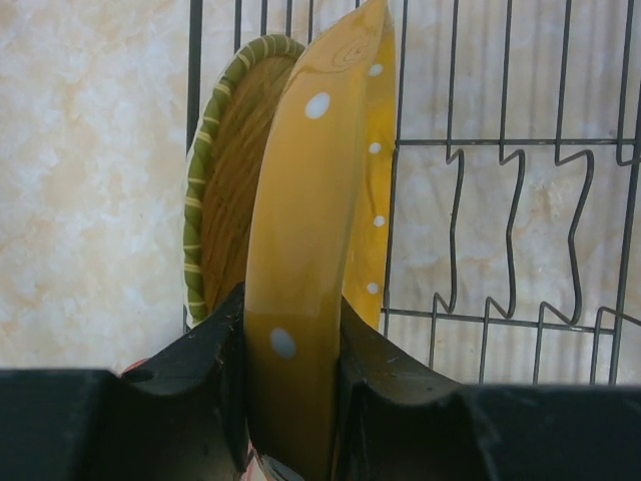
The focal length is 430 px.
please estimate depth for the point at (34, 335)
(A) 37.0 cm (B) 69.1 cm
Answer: (A) 37.0 cm
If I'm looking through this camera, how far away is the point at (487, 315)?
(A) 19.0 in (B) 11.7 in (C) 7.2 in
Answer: (B) 11.7 in
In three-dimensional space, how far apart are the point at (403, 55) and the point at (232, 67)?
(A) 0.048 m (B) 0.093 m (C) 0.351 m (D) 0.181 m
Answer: (D) 0.181 m
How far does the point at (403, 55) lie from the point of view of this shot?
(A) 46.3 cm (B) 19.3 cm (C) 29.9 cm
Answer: (C) 29.9 cm
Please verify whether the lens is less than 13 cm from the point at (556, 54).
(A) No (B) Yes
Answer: (A) No
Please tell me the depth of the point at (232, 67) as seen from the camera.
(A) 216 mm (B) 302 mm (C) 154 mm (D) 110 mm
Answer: (C) 154 mm
